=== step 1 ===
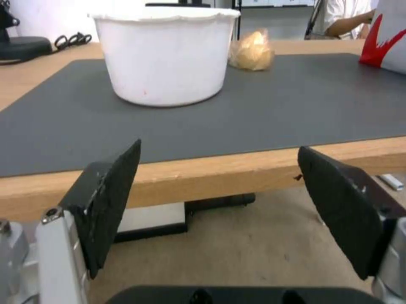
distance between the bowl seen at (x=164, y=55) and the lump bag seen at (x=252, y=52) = 0.247 m
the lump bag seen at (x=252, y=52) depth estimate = 0.443 m
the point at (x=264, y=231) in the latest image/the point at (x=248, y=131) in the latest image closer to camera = The point at (x=248, y=131) in the latest image
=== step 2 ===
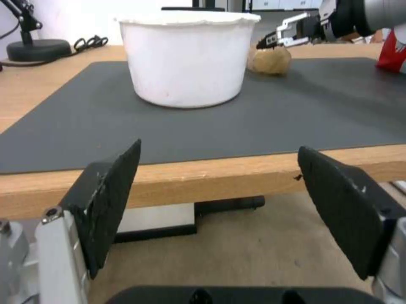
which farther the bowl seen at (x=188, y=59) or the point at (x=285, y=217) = The point at (x=285, y=217)
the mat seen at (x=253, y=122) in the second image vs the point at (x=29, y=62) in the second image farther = The point at (x=29, y=62) in the second image
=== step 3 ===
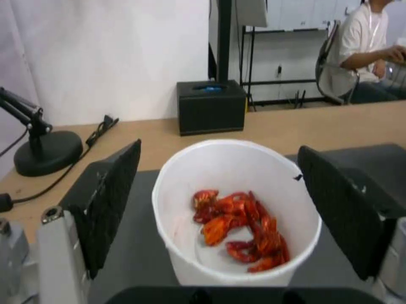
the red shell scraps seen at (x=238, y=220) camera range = 0.344 m
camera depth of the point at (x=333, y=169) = 0.093 m
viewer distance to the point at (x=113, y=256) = 0.331 m
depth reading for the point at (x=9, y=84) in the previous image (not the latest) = 0.388 m
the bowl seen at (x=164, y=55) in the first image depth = 0.264 m
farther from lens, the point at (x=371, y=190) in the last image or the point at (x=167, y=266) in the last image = The point at (x=167, y=266) in the last image
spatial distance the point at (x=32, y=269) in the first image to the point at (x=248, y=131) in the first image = 0.231 m
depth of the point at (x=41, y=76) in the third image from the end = 0.419 m
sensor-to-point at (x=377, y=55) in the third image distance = 1.560 m
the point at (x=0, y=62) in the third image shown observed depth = 0.547 m
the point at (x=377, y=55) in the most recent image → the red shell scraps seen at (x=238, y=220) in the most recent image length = 1.884 m
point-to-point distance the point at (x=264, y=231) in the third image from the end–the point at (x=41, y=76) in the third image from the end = 1.103 m
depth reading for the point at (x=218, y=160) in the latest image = 0.396 m
